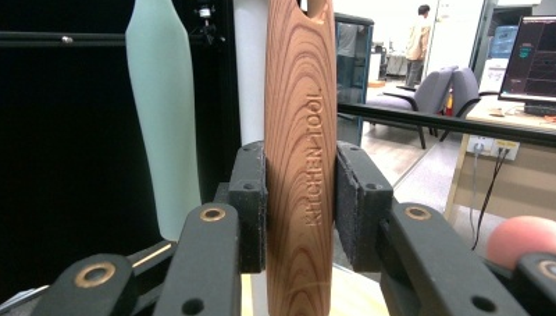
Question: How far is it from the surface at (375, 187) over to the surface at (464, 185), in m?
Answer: 1.51 meters

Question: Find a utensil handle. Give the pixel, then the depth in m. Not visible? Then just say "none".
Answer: (300, 152), 0.09 meters

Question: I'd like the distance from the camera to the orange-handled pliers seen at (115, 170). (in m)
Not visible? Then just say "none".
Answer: none

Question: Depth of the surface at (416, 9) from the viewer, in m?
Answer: 4.09 meters

